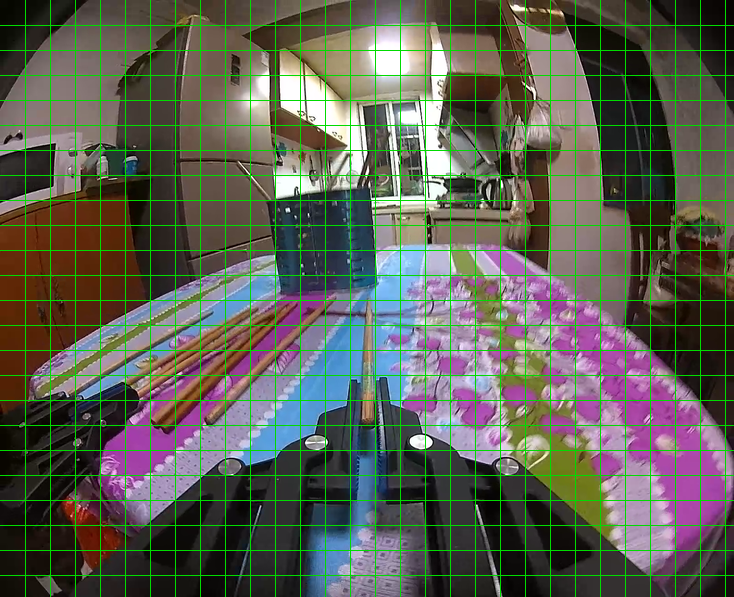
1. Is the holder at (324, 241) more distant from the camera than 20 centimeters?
Yes
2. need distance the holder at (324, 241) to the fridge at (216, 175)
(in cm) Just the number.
81.4
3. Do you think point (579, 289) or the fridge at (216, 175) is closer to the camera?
fridge at (216, 175)
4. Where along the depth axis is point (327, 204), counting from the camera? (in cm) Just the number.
34.7
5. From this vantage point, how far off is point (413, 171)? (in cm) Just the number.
323.1
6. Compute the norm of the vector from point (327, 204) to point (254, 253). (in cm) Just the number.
89.0
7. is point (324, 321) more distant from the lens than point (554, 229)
No
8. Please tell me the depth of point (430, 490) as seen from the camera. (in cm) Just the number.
5.4
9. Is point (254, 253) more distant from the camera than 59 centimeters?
Yes
